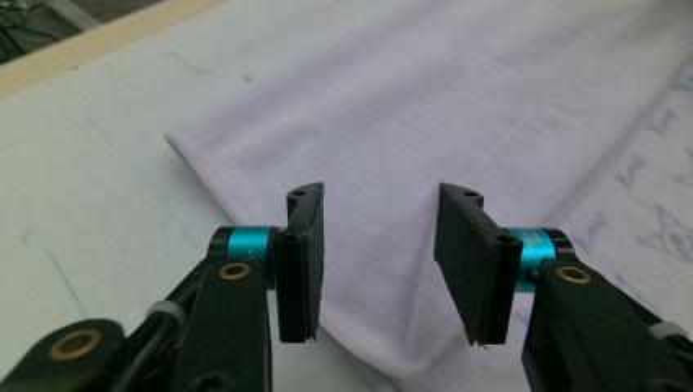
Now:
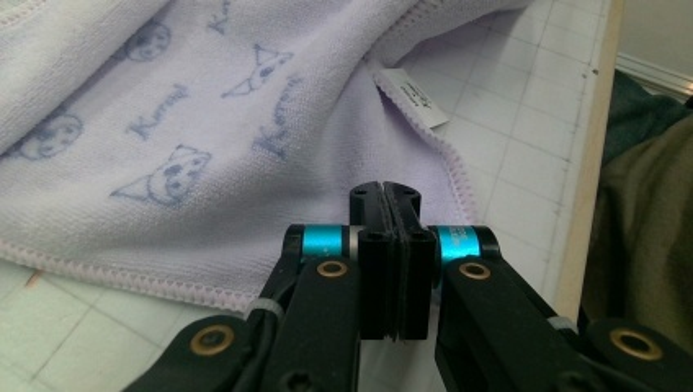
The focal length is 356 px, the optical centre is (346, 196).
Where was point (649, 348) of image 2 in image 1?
on the gripper
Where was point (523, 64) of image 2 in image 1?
out of view
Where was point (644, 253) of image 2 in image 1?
out of view
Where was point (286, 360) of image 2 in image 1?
on the gripper
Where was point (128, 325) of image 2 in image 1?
out of view
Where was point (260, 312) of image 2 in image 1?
on the gripper
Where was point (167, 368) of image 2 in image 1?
on the gripper
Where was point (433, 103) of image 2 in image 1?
out of view
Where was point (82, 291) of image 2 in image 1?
out of view
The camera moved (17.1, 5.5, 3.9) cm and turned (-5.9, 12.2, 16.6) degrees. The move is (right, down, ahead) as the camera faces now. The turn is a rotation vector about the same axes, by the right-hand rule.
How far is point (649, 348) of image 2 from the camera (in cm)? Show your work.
Same point in image 1: it moves with the camera, so can't triangulate
Depth ~ 5.5 cm
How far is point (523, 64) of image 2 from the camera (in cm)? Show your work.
Same point in image 1: out of view, so can't triangulate
Depth ~ 15.8 cm
